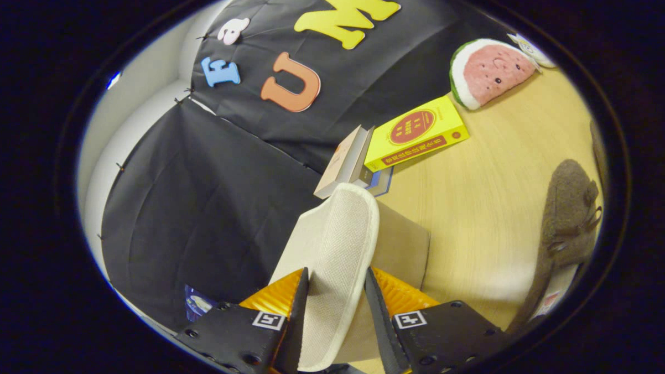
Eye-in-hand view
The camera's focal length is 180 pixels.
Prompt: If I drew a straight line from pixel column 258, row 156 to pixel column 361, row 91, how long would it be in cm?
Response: 74.3 cm.

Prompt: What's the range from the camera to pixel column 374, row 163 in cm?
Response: 43.0 cm.

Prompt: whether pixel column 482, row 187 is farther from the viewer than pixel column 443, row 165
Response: No.

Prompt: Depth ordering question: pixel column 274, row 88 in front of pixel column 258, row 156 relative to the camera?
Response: Yes.

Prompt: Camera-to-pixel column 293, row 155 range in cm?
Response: 107.9 cm.

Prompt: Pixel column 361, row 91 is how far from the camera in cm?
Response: 61.2 cm.

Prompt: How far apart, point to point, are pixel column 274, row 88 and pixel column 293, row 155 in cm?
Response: 49.0 cm.

